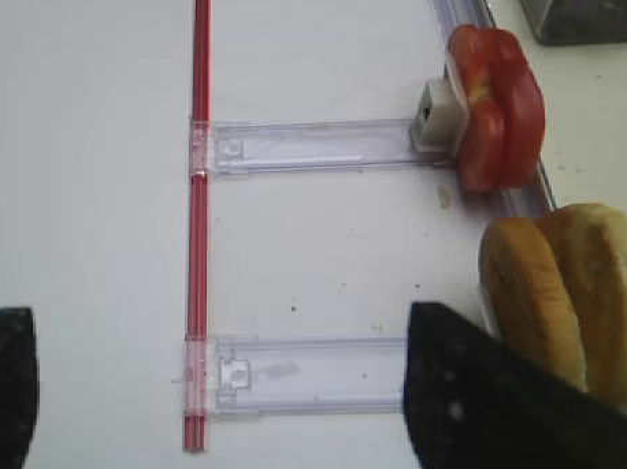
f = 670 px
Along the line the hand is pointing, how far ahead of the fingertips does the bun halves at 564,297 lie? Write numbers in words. Eleven centimetres.
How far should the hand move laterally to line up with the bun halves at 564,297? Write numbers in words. Right by thirteen centimetres.
